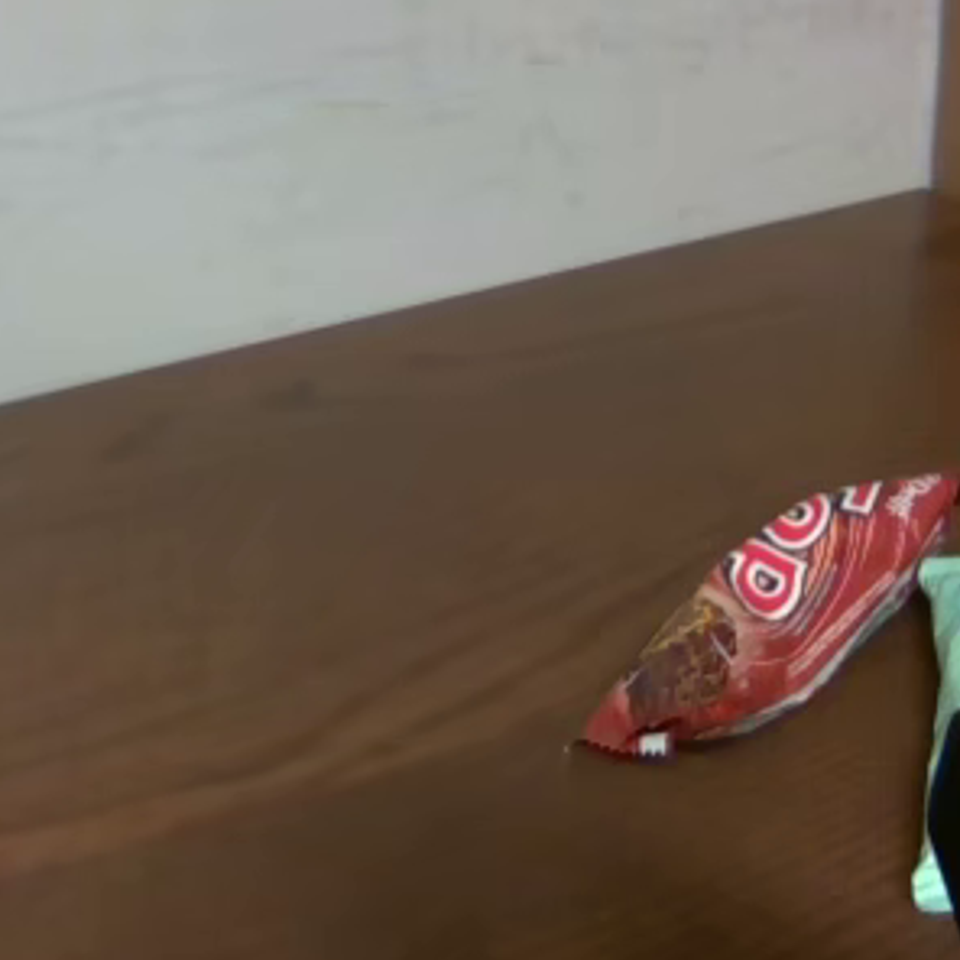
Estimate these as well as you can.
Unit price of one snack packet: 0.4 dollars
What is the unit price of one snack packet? 0.4 dollars
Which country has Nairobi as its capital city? Kenya
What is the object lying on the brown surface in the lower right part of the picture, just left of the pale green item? It is a red snack packet with white-outlined lettering.
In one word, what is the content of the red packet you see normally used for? Eating
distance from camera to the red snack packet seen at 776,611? Maybe 34.6 cm.
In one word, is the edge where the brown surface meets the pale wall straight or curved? Straight
